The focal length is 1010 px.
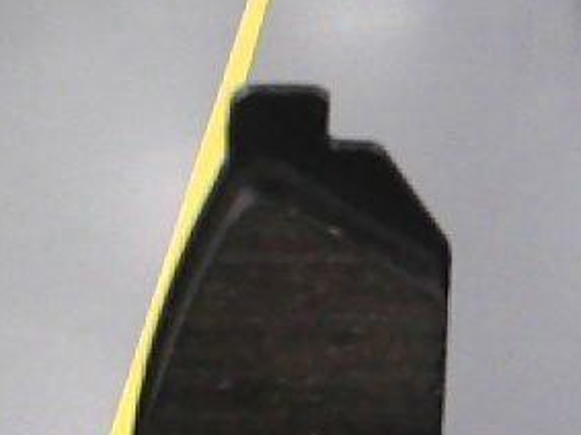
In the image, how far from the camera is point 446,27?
2.656 m

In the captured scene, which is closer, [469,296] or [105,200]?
[469,296]

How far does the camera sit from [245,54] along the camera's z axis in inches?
100.45

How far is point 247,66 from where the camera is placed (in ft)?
8.212

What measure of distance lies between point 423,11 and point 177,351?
2693mm

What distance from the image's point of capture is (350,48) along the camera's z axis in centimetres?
257.1

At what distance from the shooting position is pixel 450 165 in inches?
82.29

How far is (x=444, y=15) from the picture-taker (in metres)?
2.718

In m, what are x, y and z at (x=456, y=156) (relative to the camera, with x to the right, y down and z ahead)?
(0.345, -0.125, 2.120)

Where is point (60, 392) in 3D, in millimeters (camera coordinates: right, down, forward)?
(-360, 275, 1561)

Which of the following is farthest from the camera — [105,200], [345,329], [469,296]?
[105,200]

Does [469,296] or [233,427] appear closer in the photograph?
[233,427]

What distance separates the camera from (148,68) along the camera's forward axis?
2505 mm

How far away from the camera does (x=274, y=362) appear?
0.144 m

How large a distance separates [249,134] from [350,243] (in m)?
0.018

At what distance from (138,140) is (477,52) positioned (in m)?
0.881

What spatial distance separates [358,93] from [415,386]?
2.264m

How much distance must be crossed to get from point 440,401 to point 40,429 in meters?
1.450

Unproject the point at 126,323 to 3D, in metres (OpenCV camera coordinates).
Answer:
(-0.278, 0.179, 1.697)

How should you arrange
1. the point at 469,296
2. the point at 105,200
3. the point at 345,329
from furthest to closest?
the point at 105,200 → the point at 469,296 → the point at 345,329

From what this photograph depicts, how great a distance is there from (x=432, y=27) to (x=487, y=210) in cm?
85.1

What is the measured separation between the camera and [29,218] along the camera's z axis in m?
1.969
